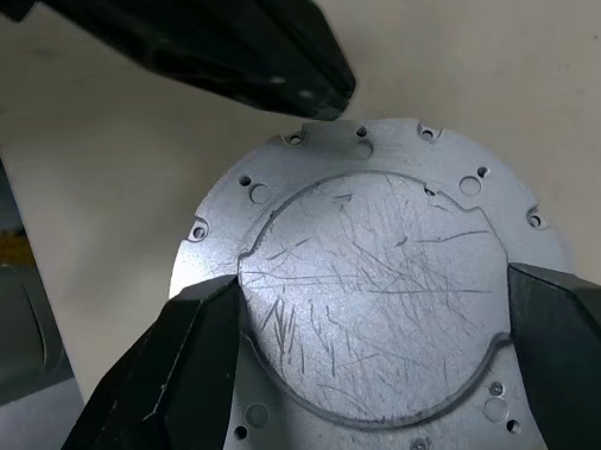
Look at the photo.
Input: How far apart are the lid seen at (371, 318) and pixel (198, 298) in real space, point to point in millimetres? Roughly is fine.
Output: 36
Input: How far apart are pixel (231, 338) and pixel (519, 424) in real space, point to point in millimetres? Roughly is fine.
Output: 60
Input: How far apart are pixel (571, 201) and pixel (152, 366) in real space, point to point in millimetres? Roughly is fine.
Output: 131
